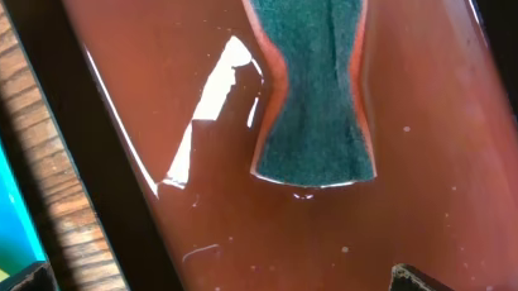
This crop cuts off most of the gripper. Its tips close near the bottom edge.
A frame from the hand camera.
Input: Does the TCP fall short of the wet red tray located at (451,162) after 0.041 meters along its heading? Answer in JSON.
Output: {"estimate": true}
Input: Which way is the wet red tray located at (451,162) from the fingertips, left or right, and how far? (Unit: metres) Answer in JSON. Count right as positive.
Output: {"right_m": 0.106}
